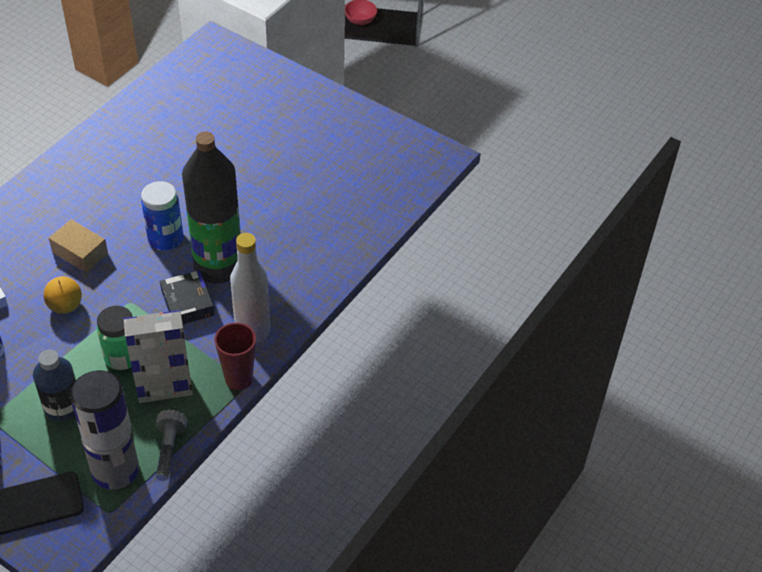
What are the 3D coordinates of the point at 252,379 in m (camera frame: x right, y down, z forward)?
(-0.213, 0.154, 2.062)

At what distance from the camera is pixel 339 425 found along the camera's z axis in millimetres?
3016

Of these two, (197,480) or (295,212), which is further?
(197,480)

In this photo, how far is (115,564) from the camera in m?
2.765

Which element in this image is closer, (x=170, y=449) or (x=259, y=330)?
(x=170, y=449)

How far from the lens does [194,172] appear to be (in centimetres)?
202.0

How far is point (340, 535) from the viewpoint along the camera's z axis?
9.279 feet

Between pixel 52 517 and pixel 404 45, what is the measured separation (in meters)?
2.384

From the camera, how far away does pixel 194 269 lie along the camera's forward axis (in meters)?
2.216

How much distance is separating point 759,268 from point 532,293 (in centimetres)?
63.2

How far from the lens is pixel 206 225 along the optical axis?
6.853 feet

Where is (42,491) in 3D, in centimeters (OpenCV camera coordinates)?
(-52.0, 31.5, 191.9)

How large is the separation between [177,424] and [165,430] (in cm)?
2.2

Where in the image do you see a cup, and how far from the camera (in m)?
[236, 354], 1.970 m

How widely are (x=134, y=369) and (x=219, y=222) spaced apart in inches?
11.48

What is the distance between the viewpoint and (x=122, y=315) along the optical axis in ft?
6.629

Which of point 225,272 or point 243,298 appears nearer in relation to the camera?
point 243,298

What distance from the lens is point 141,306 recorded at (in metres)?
2.168
